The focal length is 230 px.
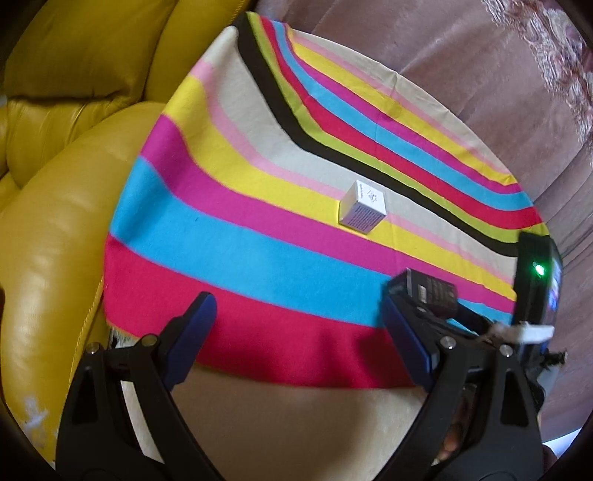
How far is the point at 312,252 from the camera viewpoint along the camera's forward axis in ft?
0.731

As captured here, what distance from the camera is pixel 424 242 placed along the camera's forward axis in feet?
1.000

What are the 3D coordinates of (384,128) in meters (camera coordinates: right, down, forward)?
(0.196, -0.237, 0.463)

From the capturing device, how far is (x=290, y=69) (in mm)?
329

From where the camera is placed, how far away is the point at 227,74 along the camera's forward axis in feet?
0.643

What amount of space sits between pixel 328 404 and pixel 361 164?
34.5cm

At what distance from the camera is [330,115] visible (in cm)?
39.7

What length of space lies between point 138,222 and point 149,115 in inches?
6.69

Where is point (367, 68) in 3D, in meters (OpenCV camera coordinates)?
(0.160, -0.383, 0.416)

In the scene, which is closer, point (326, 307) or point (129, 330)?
point (129, 330)

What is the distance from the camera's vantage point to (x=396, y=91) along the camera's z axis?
0.439 meters

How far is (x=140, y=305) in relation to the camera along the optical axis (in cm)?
13.6

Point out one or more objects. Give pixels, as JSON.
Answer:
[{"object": "shiny yellow leather sofa", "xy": [56, 222]}, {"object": "mauve velvety curtain", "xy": [426, 48]}]

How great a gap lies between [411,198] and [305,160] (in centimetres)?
20.3

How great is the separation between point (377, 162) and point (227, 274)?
338mm

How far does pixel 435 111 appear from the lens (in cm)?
46.3

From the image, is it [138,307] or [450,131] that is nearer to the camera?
[138,307]
